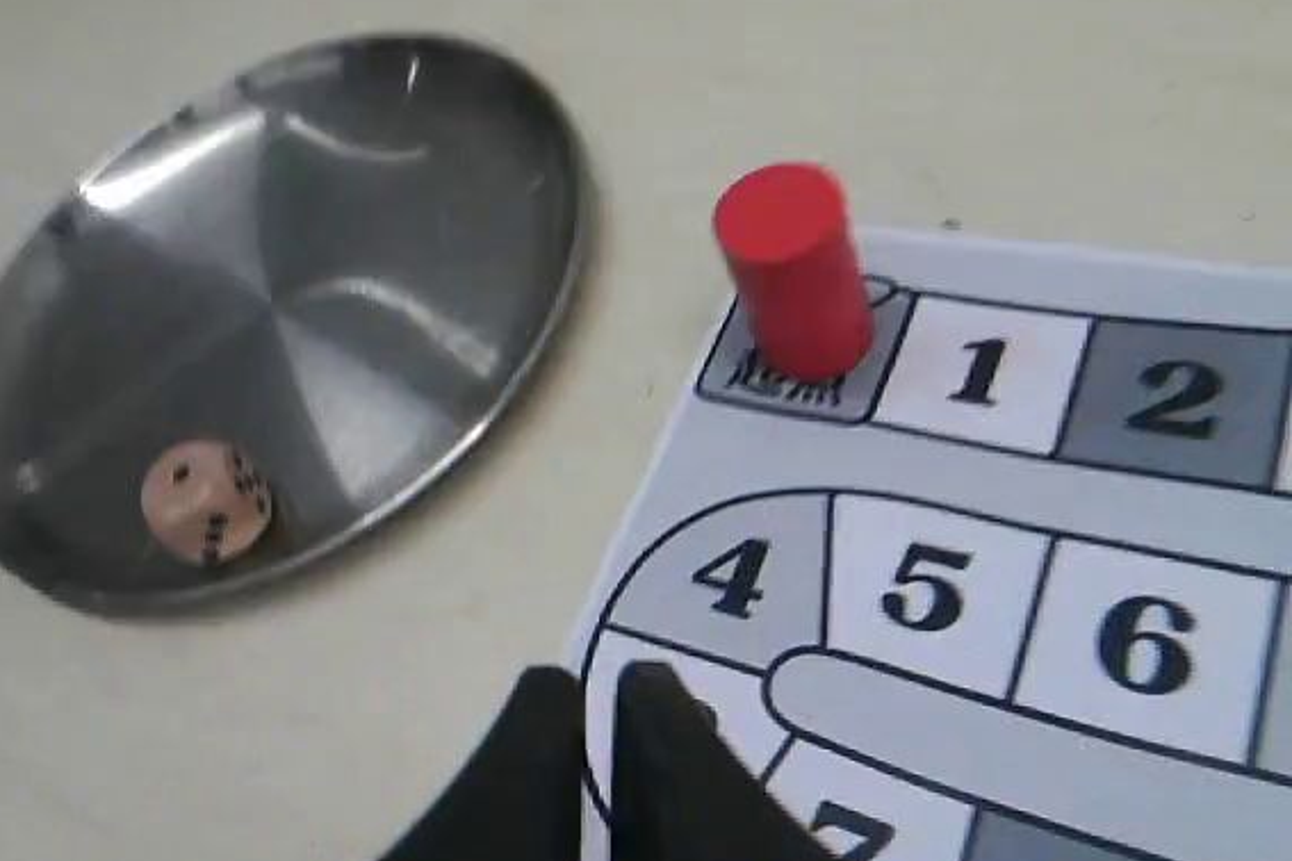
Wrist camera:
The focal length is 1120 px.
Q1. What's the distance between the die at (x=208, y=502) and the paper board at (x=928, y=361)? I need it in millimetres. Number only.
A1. 214

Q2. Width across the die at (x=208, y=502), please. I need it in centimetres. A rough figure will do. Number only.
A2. 4

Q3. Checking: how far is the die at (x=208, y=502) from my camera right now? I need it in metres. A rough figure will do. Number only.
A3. 0.33

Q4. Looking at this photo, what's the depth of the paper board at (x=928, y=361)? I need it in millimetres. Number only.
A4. 325

